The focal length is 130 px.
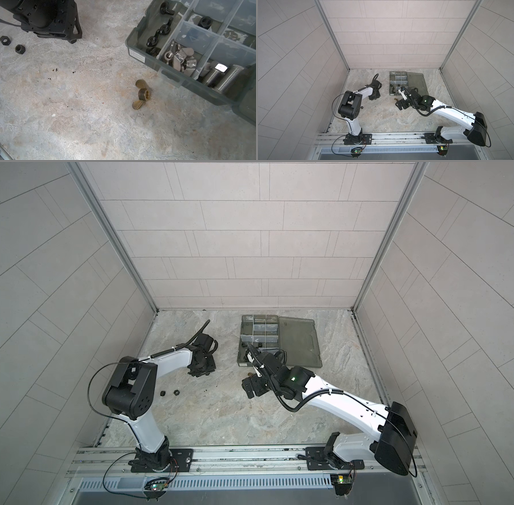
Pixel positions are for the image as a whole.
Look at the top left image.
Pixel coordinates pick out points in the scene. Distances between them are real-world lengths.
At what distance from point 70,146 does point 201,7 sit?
0.378 metres

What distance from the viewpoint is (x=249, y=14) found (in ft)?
0.887

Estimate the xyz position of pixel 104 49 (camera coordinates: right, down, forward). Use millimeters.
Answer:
(-58, -66, 311)

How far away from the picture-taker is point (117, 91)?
0.281 meters

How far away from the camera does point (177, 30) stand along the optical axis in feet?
0.864

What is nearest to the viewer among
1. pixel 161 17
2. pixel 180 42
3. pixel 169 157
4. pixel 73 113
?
pixel 169 157

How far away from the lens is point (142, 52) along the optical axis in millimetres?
247

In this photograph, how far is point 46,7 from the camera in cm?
20.8

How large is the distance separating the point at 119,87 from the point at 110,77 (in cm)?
2.9

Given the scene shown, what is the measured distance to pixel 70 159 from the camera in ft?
0.806

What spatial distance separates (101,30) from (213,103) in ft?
0.895

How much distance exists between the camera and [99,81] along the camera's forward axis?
29.0 cm

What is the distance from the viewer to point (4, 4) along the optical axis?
0.165 meters

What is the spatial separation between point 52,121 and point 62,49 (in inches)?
6.68

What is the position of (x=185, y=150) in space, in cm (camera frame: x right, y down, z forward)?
(10.1, 12.1, 24.5)

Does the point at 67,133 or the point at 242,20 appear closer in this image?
the point at 67,133

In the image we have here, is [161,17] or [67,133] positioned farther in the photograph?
[161,17]

